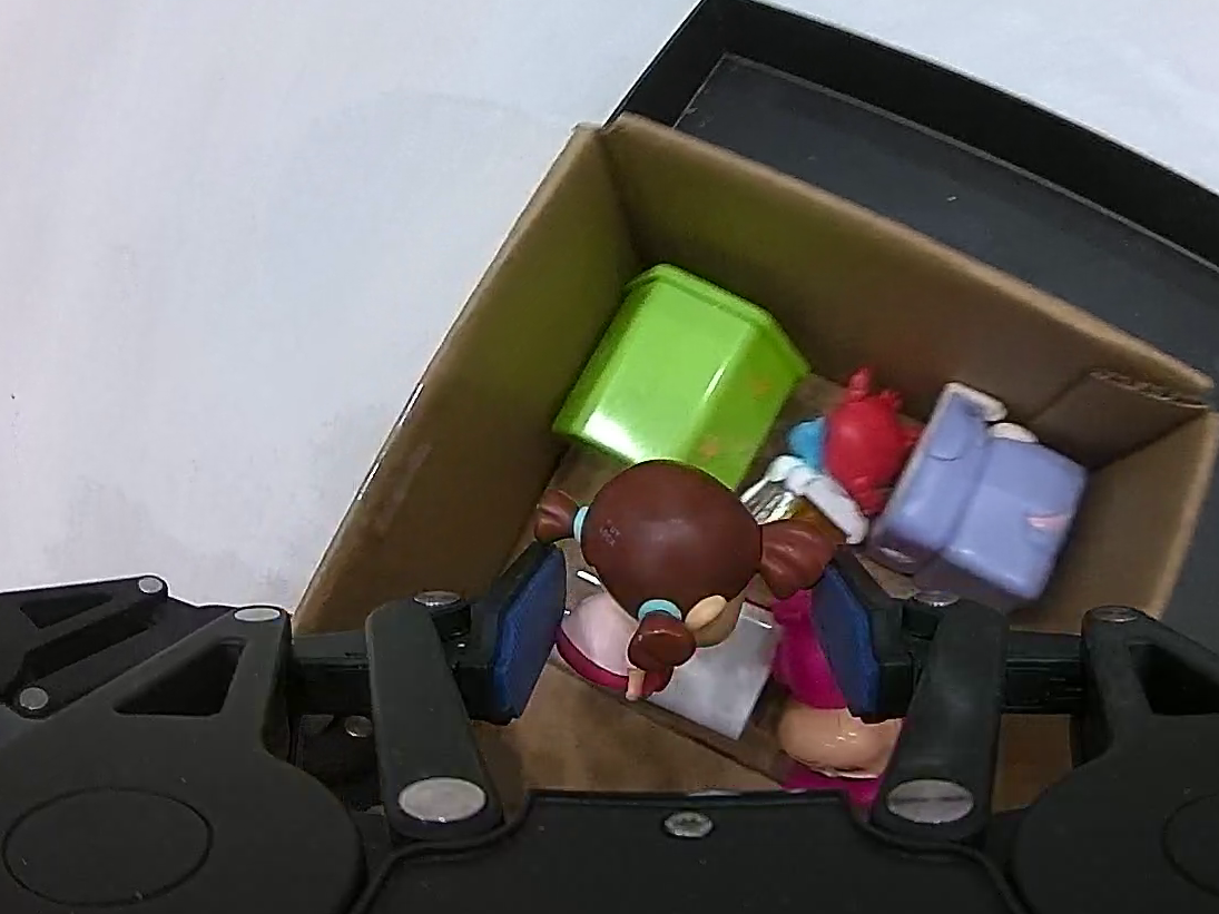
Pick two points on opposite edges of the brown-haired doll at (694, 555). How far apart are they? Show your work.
True size ~ 3.1 cm
Opposite edges: (643, 464), (734, 627)
Apparent size = sqrt((734 - 643)**2 + (627 - 464)**2) = 187 px
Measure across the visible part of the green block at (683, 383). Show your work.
True size ~ 5.0 cm
Opposite edges: (602, 338), (768, 431)
Apparent size = sqrt((768 - 602)**2 + (431 - 338)**2) = 190 px
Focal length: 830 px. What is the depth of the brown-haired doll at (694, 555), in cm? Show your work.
Distance from the camera = focal length * true size / apparent size = 830 * 3.1 / 187 = 13.8 cm
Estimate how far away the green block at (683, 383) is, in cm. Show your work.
Distance from the camera = focal length * true size / apparent size = 830 * 5.0 / 190 = 21.8 cm
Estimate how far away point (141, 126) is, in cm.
34.5
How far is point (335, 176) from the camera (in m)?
0.315
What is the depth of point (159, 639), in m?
0.155
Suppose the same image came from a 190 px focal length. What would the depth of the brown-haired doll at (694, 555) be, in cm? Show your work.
Distance from the camera = focal length * true size / apparent size = 190 * 3.1 / 187 = 3.1 cm
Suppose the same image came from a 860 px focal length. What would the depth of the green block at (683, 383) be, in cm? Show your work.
Distance from the camera = focal length * true size / apparent size = 860 * 5.0 / 190 = 22.6 cm
